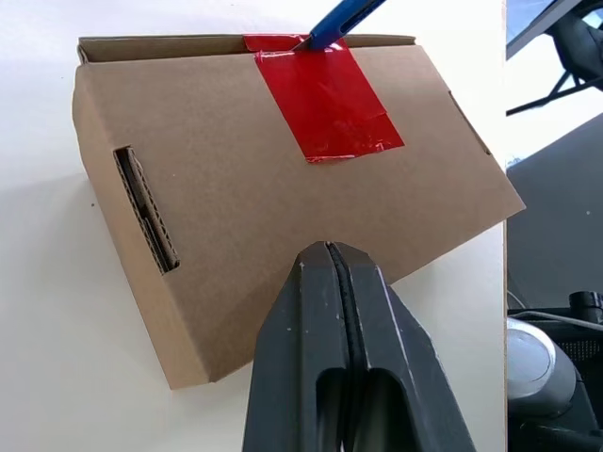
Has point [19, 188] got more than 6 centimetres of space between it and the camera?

yes

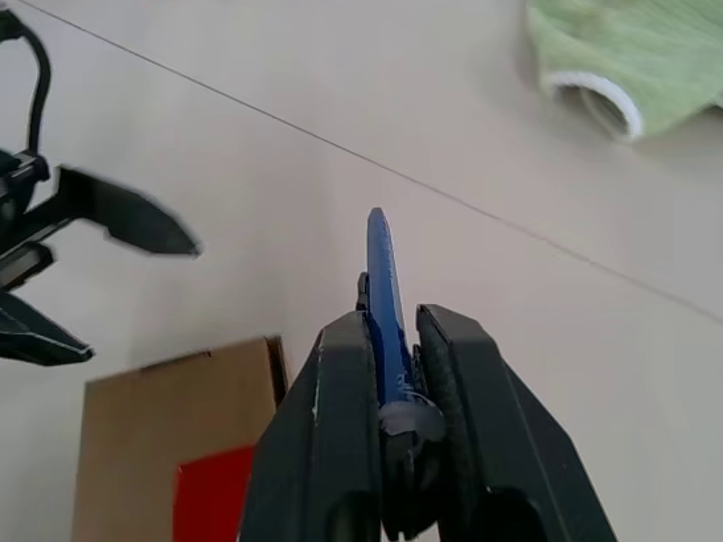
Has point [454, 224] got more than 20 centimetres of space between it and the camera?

yes

